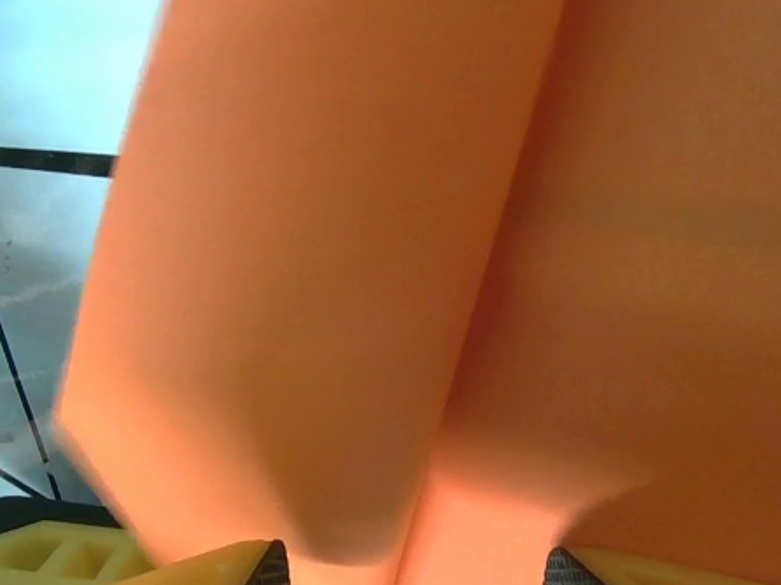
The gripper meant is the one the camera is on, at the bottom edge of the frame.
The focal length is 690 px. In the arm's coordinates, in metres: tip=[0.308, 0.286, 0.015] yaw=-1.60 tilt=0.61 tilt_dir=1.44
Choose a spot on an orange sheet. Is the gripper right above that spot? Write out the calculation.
Orange sheet: pixel (713, 372)
Where the gripper would land: (450, 550)
Offset right in the picture ≈ 0.030 m
Offset up in the picture ≈ 0.036 m
Picture right, in the arm's axes = (cos(yaw), sin(yaw)) = (cos(-1.60), sin(-1.60)) = (-0.029, -1.000)
Picture up, in the arm's axes = (-sin(yaw), cos(yaw)) = (1.000, -0.029)
Move = offset right * picture right + offset up * picture up = 0.030 * (-0.029, -1.000) + 0.036 * (1.000, -0.029) = (0.035, -0.031) m
New position = tip + move = (0.308, 0.286) + (0.035, -0.031) = (0.343, 0.255) m
Length of the move = sqrt(0.035^2 + (-0.031)^2) = 0.047 m
Lined up (within 0.02 m)? 0.047 >= 0.02, so no
